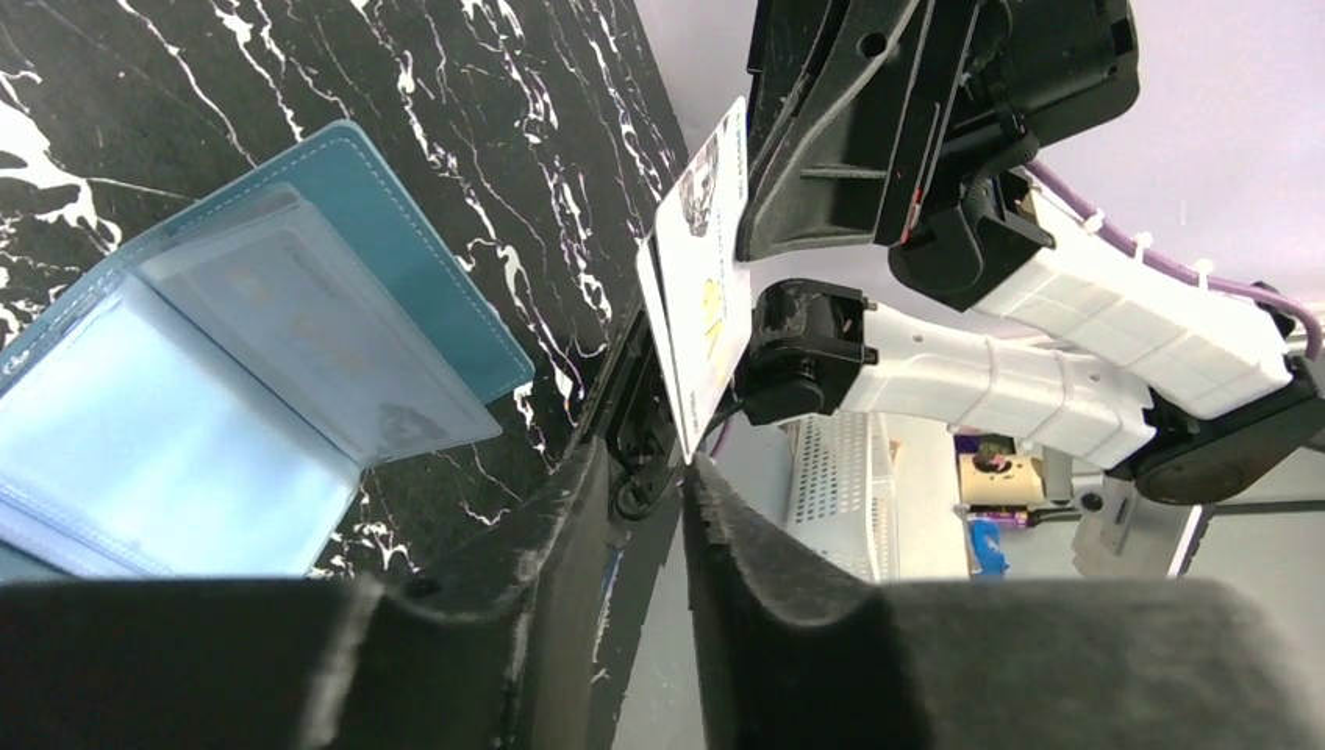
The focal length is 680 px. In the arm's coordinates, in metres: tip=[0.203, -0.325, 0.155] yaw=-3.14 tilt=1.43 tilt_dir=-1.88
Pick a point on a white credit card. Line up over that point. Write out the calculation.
White credit card: at (697, 308)
Where the gripper would land: (230, 504)
Error right in the image ≈ 0.014 m
Error up in the image ≈ 0.042 m
Image right, in the arm's axes = (cos(yaw), sin(yaw)) = (cos(-3.14), sin(-3.14)) = (-1.000, -0.002)
Image up, in the arm's axes = (-sin(yaw), cos(yaw)) = (0.002, -1.000)
Move = error right × image right + error up × image up = 0.014 × (-1.000, -0.002) + 0.042 × (0.002, -1.000) = (-0.014, -0.042) m
Goal = tip + move = (0.203, -0.325) + (-0.014, -0.042) = (0.189, -0.367) m
Distance to move = √((-0.014)² + (-0.042)²) = 0.044 m
Lined up before the move (within 0.02 m)? 0.044 ≥ 0.02, so no
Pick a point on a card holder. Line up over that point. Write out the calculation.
Card holder: at (278, 350)
Where the gripper would land: (230, 504)
Error right in the image ≈ -0.006 m (measured in the arm's xy plane; from this camera angle, the point appears right of the landing spot)
Error up in the image ≈ 0.046 m
Image right, in the arm's axes = (cos(yaw), sin(yaw)) = (cos(-3.14), sin(-3.14)) = (-1.000, -0.002)
Image up, in the arm's axes = (-sin(yaw), cos(yaw)) = (0.002, -1.000)
Move = error right × image right + error up × image up = -0.006 × (-1.000, -0.002) + 0.046 × (0.002, -1.000) = (0.006, -0.046) m
Goal = tip + move = (0.203, -0.325) + (0.006, -0.046) = (0.209, -0.371) m
Distance to move = √(0.006² + (-0.046)²) = 0.046 m
Lined up before the move (within 0.02 m)? 0.046 ≥ 0.02, so no
